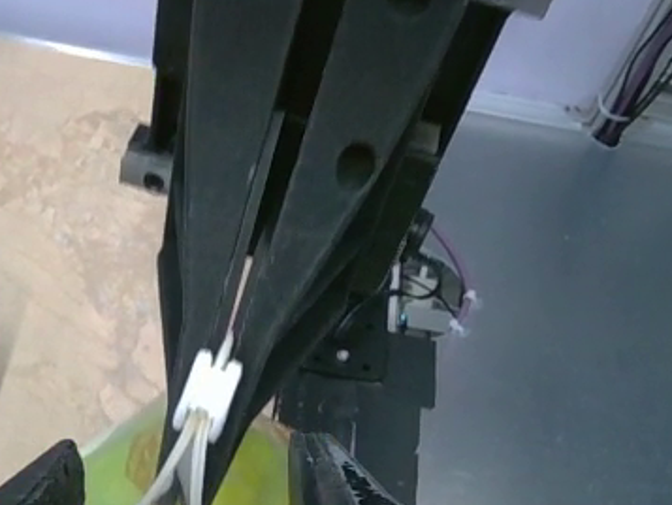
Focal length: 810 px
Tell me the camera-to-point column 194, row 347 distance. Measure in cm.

15.9

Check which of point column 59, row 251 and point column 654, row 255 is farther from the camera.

point column 654, row 255

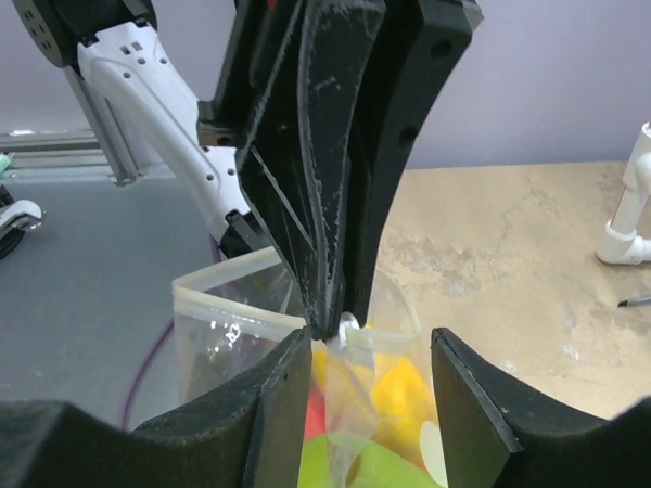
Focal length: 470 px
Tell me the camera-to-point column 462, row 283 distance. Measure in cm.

52.8

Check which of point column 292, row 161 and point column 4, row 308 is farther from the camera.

point column 4, row 308

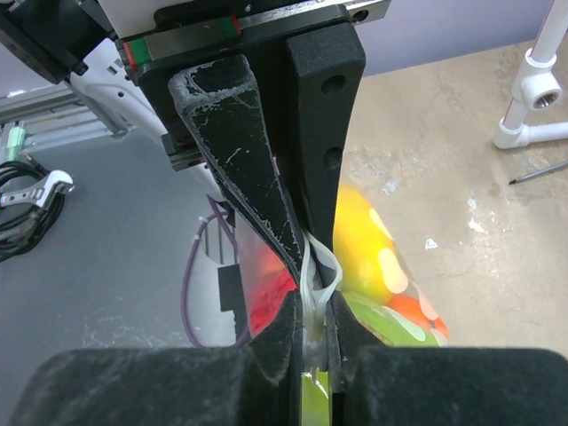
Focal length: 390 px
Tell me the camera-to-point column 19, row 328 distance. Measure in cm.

61.6

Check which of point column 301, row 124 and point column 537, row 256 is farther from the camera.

point column 537, row 256

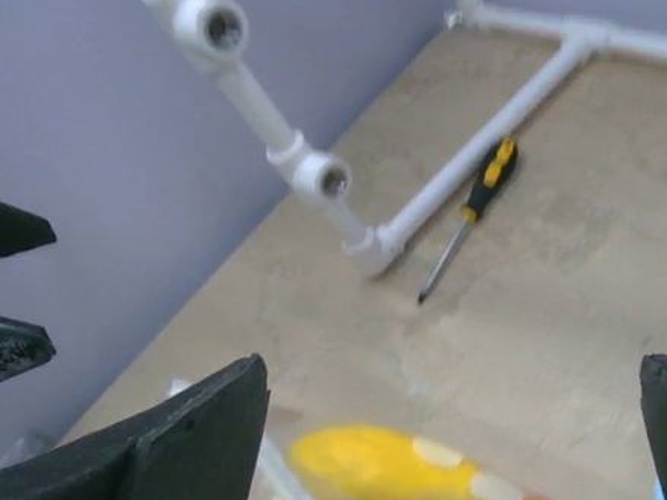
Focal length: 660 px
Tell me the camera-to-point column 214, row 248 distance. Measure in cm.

82.1

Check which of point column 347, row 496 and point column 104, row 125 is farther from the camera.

point column 104, row 125

